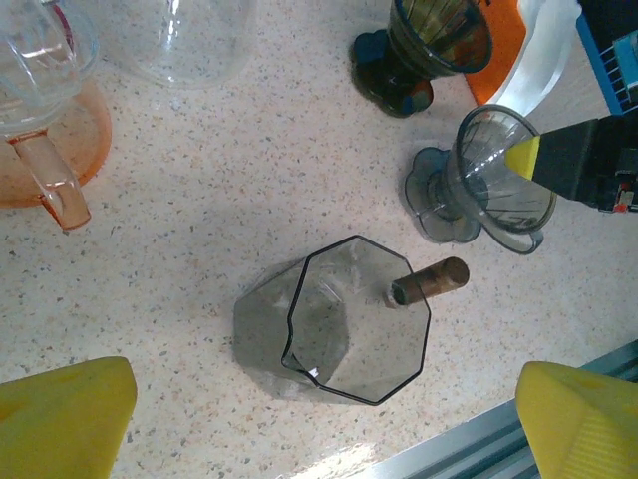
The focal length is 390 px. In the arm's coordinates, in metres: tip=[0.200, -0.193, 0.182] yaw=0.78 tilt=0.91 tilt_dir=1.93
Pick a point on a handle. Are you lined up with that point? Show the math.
Handle: pixel (63, 199)
Going straight down, the gripper lands at: (194, 374)
Offset right in the image ~ -0.078 m
Offset up in the image ~ 0.075 m
Image right, in the arm's axes = (cos(yaw), sin(yaw)) = (cos(0.78), sin(0.78)) = (0.711, 0.703)
Image up, in the arm's axes = (-sin(yaw), cos(yaw)) = (-0.703, 0.711)
Move = offset right * image right + offset up * image up = -0.078 * (0.711, 0.703) + 0.075 * (-0.703, 0.711) = (-0.108, -0.002) m
New position = tip + move = (0.200, -0.193) + (-0.108, -0.002) = (0.092, -0.195) m
Distance to move = sqrt((-0.108)**2 + (-0.002)**2) = 0.108 m
Lined up (within 0.02 m)? 0.108 >= 0.02, so no
